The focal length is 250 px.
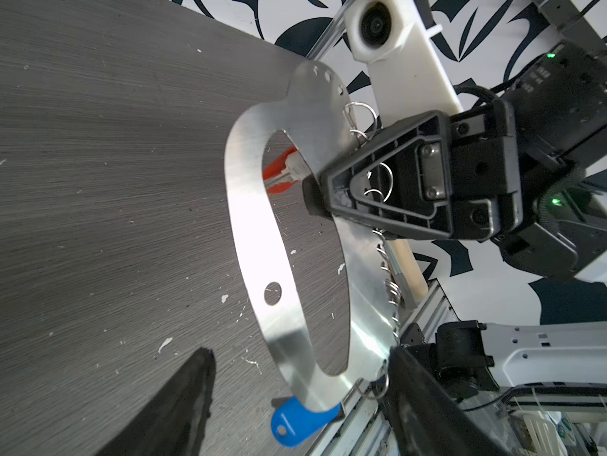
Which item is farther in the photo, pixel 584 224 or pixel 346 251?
pixel 584 224

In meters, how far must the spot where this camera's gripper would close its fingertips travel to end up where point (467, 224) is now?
0.110

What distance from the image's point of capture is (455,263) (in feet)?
2.245

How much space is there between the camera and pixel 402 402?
0.075 meters

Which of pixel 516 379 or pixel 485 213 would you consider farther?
pixel 516 379

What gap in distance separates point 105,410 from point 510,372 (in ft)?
1.479

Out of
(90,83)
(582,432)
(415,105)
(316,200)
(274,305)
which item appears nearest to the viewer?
(274,305)

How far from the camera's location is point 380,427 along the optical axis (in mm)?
387

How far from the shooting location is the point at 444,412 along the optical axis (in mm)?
63

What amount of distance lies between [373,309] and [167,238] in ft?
0.841

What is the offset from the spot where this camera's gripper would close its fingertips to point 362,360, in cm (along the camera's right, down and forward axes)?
(3.0, 0.9, 2.4)

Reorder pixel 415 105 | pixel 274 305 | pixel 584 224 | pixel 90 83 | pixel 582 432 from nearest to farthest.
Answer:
pixel 274 305 → pixel 415 105 → pixel 584 224 → pixel 90 83 → pixel 582 432

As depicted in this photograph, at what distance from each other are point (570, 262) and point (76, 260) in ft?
1.351

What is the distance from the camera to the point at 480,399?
59.4 centimetres

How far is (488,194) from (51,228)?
1.127ft

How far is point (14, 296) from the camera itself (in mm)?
201

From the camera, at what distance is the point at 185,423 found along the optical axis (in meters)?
0.075

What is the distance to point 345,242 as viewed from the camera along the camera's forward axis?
122 millimetres

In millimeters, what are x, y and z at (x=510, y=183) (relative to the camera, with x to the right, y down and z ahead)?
(103, -21, 129)

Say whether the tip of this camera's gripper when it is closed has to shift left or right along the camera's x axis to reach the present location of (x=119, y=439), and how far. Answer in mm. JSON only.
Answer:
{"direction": "left", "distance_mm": 40}

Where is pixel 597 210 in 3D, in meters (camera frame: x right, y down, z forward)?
(0.241, -0.014, 0.213)

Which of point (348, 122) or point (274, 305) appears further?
point (348, 122)

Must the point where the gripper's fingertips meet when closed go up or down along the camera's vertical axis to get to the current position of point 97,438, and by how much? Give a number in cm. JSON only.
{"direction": "down", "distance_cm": 10.7}

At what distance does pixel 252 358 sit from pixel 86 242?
20.9cm

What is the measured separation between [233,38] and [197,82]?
0.682 ft

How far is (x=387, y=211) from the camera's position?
0.425 feet

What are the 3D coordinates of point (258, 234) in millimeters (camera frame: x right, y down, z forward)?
(-15, 2, 88)
